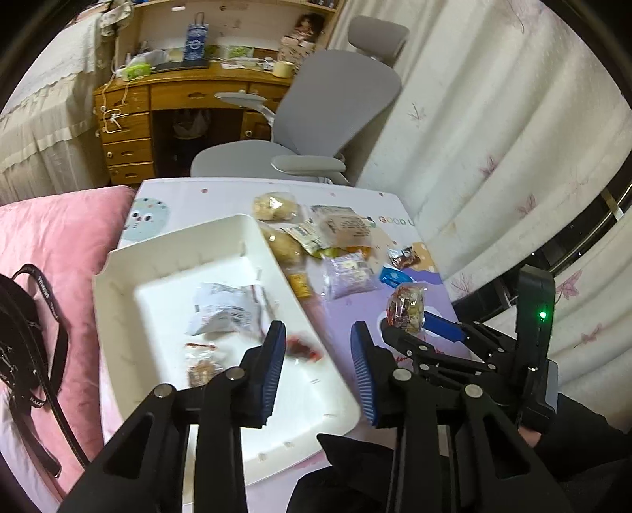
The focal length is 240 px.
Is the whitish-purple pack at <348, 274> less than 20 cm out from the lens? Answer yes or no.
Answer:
No.
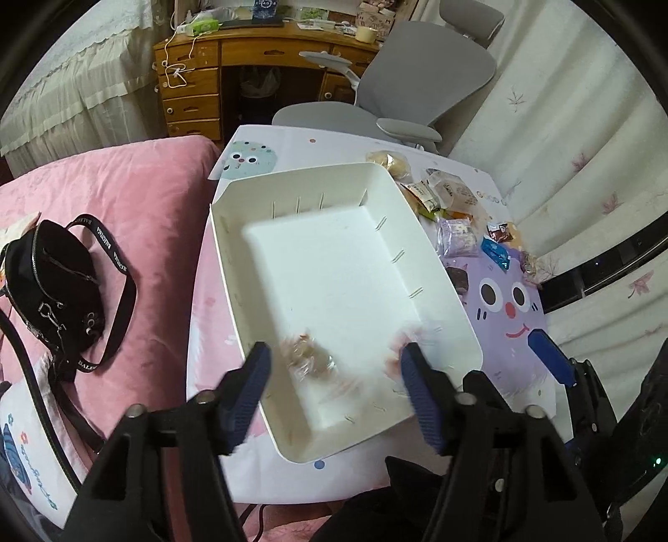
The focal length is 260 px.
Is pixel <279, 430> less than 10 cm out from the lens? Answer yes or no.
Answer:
No.
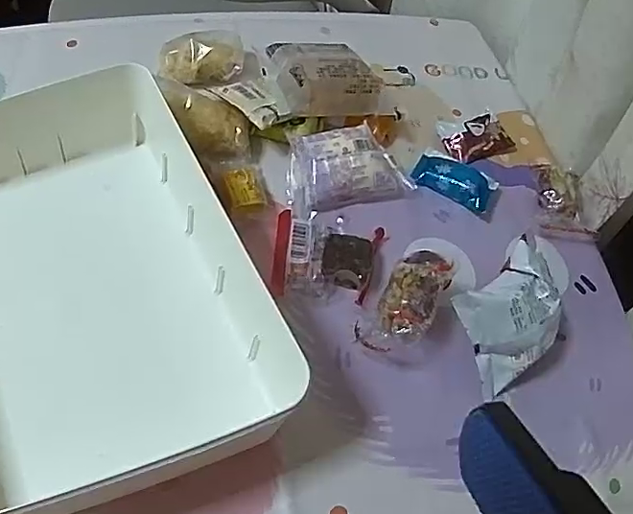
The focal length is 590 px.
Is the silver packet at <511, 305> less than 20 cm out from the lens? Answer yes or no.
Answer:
No.
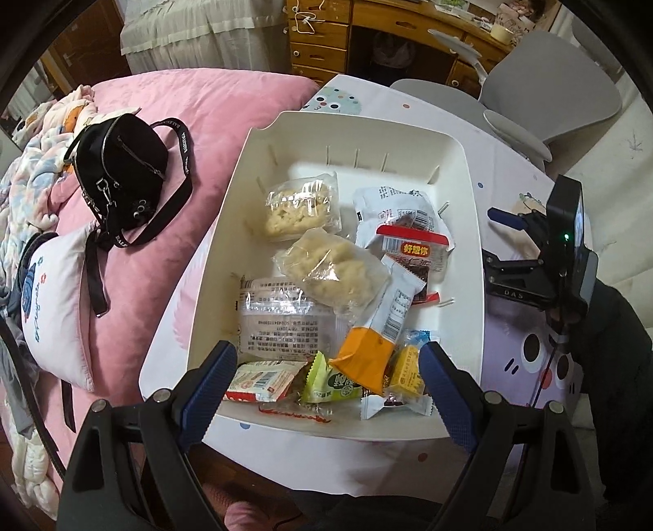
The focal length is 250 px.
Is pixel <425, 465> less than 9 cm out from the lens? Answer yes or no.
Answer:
No.
